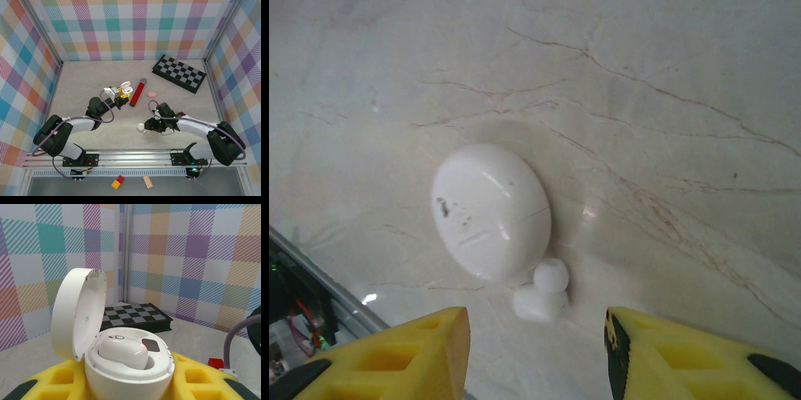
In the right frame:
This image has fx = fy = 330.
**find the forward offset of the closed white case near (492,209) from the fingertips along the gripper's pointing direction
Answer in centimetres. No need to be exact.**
2 cm

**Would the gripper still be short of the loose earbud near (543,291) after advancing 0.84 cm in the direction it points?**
yes

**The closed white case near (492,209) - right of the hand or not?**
no

